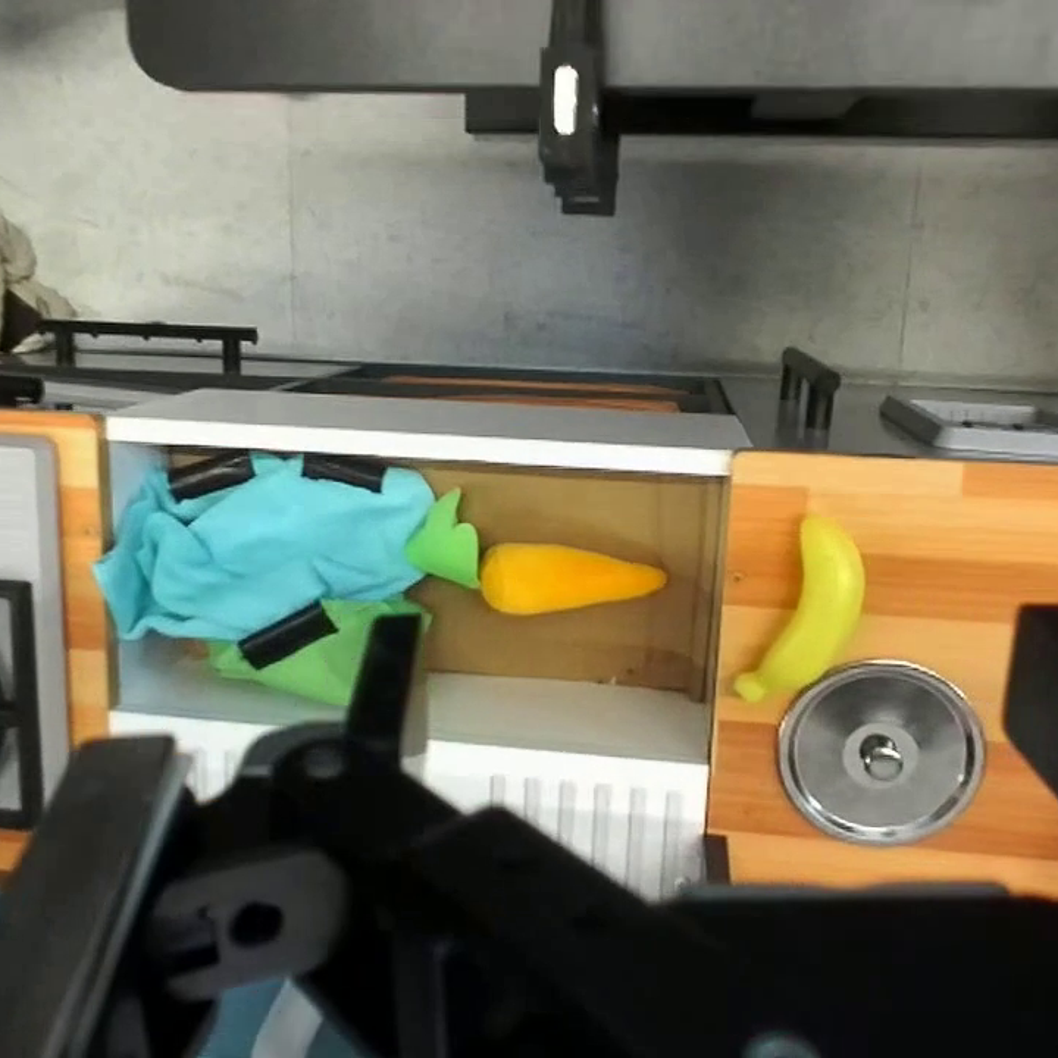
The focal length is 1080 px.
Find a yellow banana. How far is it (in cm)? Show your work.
Position in the image: (816, 612)
Endpoints: (777, 698), (846, 534)
Size in the image = sqrt((846 - 777)^2 + (698 - 534)^2) = 178 px
Real size: about 8.9 cm
Distance = focal length * real size / size in the image = 1080 * 8.9 / 178 = 54.0 cm
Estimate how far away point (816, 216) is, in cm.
107.6
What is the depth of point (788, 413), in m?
0.73
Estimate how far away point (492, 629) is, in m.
0.68
